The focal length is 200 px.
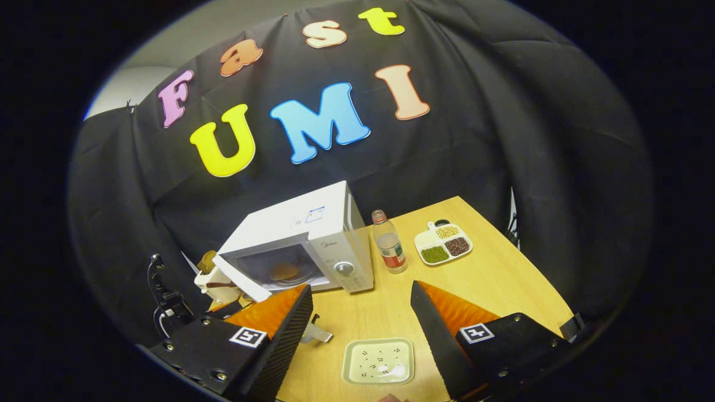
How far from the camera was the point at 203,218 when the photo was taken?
0.752m

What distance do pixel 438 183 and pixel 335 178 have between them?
1.383 ft

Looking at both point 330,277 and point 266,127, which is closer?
point 330,277

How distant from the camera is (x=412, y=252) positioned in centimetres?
57.0

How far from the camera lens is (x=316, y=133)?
27.27 inches

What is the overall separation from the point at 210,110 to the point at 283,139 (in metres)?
0.418

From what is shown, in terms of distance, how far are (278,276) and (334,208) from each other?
1.130ft

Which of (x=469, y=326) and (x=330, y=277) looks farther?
(x=330, y=277)

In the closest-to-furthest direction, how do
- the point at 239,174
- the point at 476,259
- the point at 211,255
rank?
the point at 476,259 < the point at 211,255 < the point at 239,174

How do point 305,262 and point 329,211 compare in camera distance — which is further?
point 305,262

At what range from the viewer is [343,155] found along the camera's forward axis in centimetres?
72.6

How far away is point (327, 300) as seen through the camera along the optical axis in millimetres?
487

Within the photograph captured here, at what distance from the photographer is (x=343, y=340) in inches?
13.85

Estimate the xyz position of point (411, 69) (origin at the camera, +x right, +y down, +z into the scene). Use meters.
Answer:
(0.219, -0.617, 0.616)

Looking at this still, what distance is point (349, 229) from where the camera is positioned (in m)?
0.429

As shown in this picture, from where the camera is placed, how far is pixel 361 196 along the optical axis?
2.559 feet

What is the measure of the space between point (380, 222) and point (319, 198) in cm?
21.0

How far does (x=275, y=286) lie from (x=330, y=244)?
1.040 feet

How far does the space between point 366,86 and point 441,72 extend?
0.343m

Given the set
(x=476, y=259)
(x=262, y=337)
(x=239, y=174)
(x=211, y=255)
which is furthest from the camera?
(x=239, y=174)

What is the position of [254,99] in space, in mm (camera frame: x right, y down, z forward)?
(-415, -467, 620)

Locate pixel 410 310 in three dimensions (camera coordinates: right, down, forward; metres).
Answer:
(0.125, 0.292, 0.389)

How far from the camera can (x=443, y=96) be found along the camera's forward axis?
653 mm
